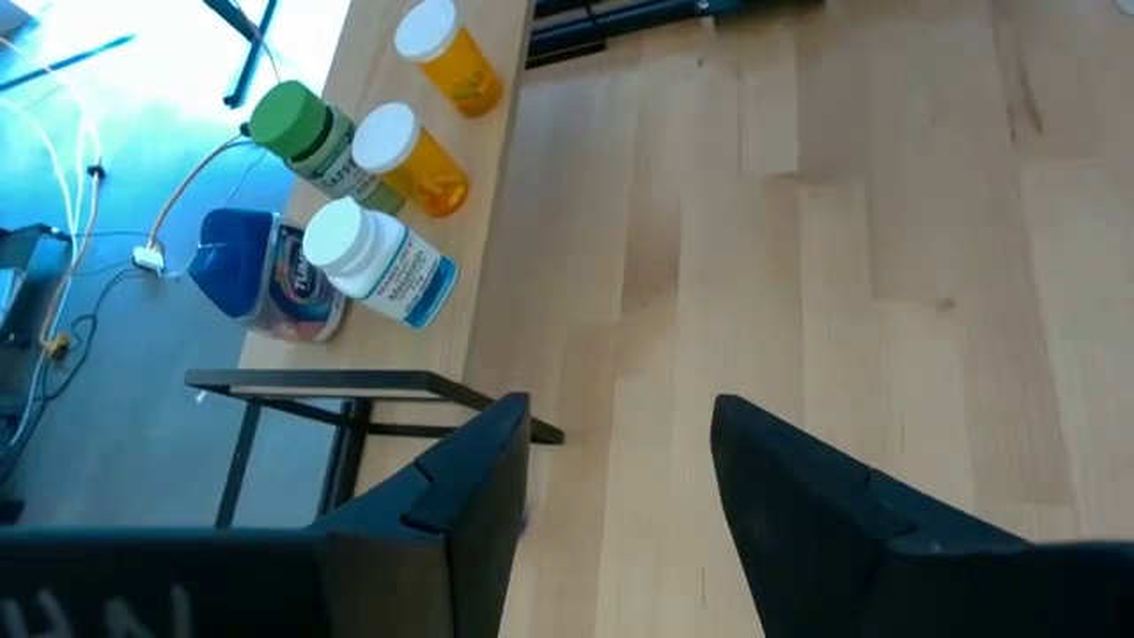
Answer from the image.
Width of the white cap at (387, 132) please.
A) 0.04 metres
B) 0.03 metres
A) 0.04 metres
